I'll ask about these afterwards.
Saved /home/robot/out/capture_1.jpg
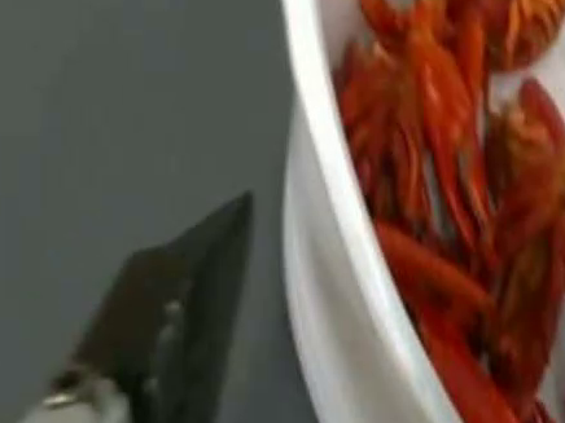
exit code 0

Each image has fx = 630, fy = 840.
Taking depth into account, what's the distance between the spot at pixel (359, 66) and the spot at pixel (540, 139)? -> About 0.059 m apart.
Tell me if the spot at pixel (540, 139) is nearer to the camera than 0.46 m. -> Yes
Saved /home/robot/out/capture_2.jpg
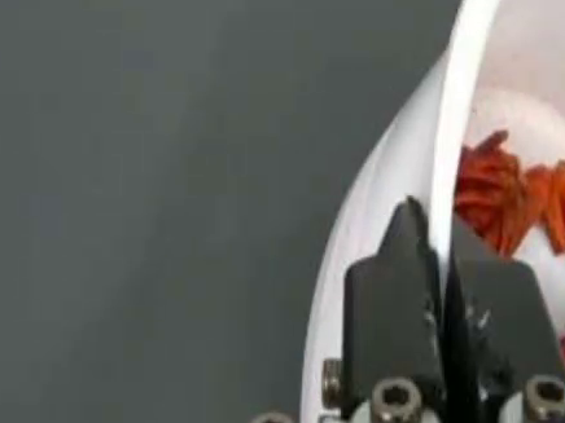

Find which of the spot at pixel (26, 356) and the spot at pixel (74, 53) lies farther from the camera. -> The spot at pixel (74, 53) is further away.
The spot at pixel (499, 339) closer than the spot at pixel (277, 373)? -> Yes
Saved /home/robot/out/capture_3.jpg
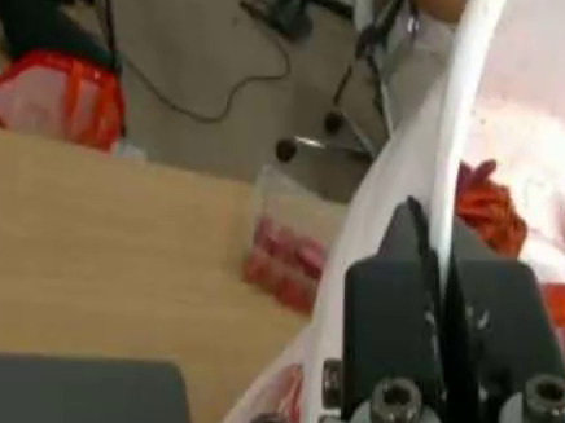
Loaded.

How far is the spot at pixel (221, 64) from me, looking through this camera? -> 2.632 m, roughly.
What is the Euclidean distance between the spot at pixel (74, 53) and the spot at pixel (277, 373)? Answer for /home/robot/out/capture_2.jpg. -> 0.120 m or so.
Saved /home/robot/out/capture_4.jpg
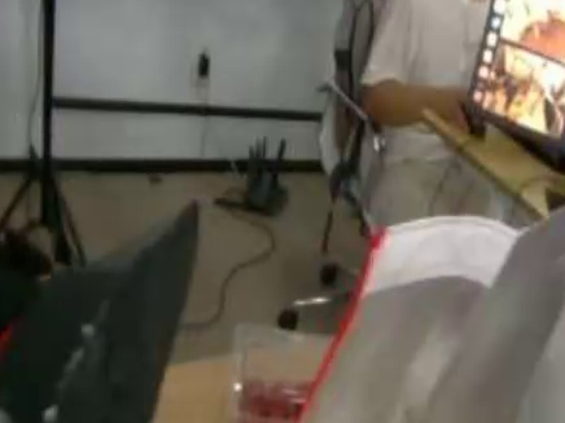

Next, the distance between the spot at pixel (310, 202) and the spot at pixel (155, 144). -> Somewhere around 0.772 m.
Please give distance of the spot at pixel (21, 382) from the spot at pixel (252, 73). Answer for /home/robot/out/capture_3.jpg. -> About 2.253 m, straight-line.
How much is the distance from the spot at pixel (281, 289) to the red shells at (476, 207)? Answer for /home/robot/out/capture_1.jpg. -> Estimated: 0.061 m.
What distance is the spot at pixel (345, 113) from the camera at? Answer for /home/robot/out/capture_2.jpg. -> Roughly 0.289 m from the viewpoint.
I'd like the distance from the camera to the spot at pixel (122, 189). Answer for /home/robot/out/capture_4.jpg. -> Close to 2.938 m.
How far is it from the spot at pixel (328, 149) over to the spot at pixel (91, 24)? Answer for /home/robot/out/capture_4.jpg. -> Approximately 1.164 m.
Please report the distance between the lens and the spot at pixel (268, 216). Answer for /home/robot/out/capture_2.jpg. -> I'd say 0.254 m.
